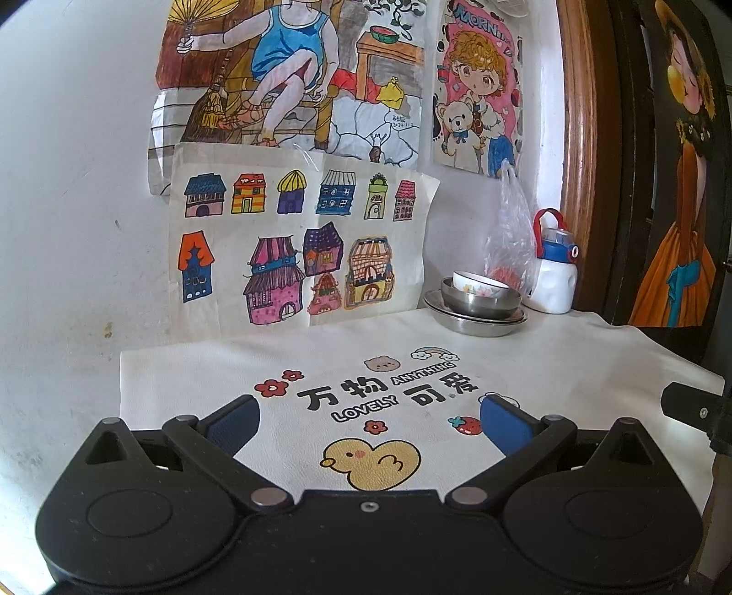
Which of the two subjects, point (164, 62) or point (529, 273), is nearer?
point (164, 62)

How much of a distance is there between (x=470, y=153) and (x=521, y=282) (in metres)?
0.24

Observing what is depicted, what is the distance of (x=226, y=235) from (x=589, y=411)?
443 mm

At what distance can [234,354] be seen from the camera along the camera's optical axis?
1.184ft

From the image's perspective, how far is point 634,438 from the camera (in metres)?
0.07

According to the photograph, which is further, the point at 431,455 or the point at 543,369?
the point at 543,369

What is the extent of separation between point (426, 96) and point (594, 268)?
1.739ft

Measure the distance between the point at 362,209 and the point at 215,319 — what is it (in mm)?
242

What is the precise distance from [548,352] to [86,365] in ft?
1.98

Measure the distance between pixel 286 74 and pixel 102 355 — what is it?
0.40 metres

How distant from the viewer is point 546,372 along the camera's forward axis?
0.37 meters

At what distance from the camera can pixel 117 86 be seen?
8.85 inches

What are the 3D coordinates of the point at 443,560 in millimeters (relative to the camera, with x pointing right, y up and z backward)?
(12, -38, -43)

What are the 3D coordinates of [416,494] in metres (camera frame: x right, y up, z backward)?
(0.009, -0.035, -0.060)

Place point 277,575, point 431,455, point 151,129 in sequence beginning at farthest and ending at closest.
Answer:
point 151,129
point 431,455
point 277,575

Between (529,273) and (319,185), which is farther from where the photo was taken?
(529,273)

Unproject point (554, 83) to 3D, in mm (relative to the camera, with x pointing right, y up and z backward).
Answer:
(419, 524, -554)

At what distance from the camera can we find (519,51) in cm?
51.7

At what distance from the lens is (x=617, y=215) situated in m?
0.67

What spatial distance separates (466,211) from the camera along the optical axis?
1.860 ft

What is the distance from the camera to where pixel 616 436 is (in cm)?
7.2

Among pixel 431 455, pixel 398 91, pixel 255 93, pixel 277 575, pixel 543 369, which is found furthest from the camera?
pixel 398 91

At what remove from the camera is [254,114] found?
331mm
